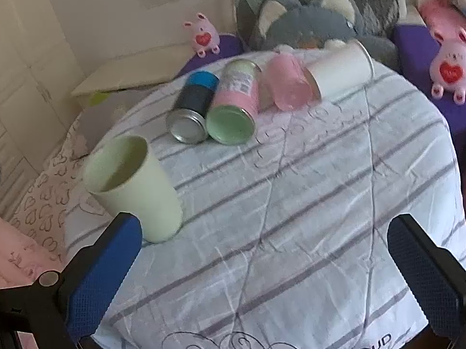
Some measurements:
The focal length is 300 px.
[request] Determine the distance from the pink cup at [285, 76] to the dark can at [185, 121]. Reply in plain English.
[reply] Roughly 0.154m in a straight line.
[request] How about the pink cup at [285, 76], does it exceed 0.03m across?
[reply] Yes
[request] Longest visible extent of the pink cup at [285, 76]? Reply in plain English.
[reply] It's about 0.087m long.
